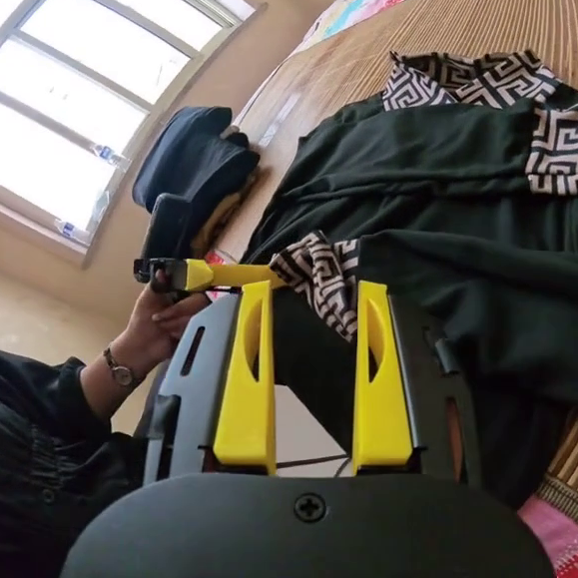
[INFO] camera depth of the point at 424,284: 24.0 centimetres
[INFO] camera depth of the point at 66,280: 161.4 centimetres
[INFO] camera depth of the point at 350,88: 54.9 centimetres
[INFO] camera depth of the point at 436,198: 27.4 centimetres
